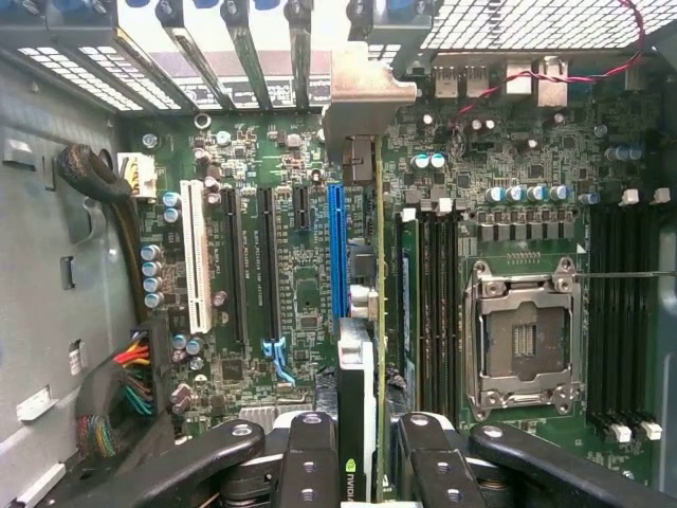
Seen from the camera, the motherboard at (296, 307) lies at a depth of 25.2 centimetres.
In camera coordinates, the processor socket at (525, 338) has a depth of 26.2 centimetres.
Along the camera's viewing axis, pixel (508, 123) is 25.0 centimetres out.
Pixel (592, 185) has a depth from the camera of 25.8 centimetres.
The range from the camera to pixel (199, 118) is 23.8 centimetres.
